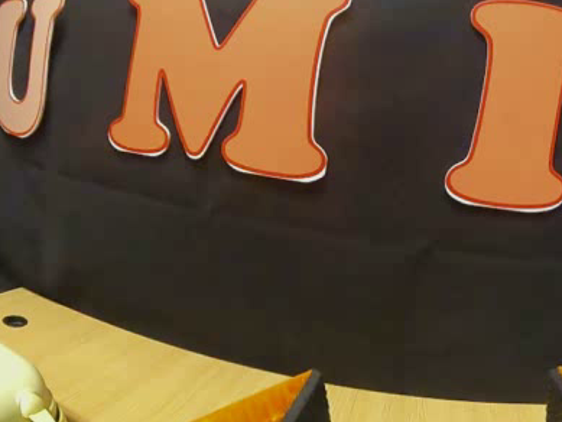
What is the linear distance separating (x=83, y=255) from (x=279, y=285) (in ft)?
1.30

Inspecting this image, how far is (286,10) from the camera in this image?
587 mm

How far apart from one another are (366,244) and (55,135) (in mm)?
594

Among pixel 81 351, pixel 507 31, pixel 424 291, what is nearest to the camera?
pixel 507 31

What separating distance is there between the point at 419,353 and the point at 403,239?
209mm

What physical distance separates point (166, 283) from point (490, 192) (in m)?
0.54

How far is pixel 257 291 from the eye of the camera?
2.314 ft

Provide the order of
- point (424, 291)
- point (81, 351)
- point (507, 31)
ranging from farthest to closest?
point (81, 351)
point (424, 291)
point (507, 31)

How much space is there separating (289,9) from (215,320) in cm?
54.6

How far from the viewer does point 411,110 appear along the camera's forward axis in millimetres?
560

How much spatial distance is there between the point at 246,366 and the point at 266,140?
1.413 feet

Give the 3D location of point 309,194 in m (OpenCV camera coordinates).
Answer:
(0.039, -0.025, 0.633)

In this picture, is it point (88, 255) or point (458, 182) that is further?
point (88, 255)

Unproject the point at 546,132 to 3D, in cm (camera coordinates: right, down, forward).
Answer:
(32.9, -11.2, 50.5)

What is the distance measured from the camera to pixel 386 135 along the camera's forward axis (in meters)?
0.58

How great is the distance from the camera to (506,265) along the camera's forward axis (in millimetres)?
564

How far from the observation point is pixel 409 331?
0.64 metres

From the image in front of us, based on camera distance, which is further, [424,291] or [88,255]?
[88,255]

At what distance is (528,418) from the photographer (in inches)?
23.01

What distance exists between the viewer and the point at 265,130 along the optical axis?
24.87 inches

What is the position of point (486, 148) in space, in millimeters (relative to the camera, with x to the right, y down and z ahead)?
(255, -89, 537)

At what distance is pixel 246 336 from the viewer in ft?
2.43

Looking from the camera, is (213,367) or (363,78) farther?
(213,367)
